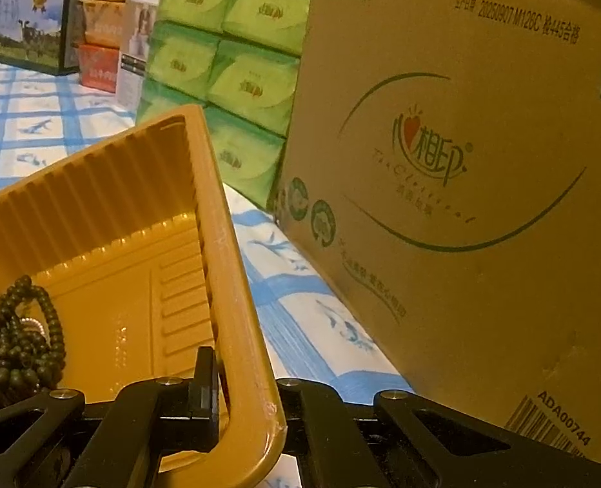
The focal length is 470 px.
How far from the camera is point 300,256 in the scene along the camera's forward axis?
0.435m

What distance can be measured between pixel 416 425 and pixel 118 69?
2.468 feet

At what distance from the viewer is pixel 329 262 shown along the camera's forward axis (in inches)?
16.10

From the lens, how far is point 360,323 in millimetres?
373

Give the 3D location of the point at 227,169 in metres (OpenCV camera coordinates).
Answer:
(-0.080, -0.083, 0.527)

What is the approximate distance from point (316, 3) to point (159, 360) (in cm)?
32.6

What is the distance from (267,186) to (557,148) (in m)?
0.332

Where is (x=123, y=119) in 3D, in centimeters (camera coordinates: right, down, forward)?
(-25.4, -18.3, 65.4)

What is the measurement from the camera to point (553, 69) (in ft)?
0.655

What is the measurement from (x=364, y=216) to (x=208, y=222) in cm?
20.6

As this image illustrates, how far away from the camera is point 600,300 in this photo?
195 millimetres

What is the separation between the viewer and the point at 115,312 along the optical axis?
0.814ft

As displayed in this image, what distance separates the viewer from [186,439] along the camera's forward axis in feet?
0.287

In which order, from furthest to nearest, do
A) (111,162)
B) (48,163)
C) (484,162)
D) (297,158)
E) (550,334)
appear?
1. (48,163)
2. (297,158)
3. (111,162)
4. (484,162)
5. (550,334)

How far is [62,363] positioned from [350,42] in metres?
0.298

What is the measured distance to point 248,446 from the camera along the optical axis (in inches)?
3.46

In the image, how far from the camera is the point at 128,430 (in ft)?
0.236

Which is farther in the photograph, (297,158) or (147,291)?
(297,158)

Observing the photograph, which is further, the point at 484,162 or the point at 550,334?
the point at 484,162

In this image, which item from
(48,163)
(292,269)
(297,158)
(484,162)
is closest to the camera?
(484,162)

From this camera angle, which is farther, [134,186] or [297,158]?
[297,158]

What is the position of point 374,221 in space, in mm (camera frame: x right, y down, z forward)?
(54, -16, 345)

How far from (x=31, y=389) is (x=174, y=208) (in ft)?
0.511
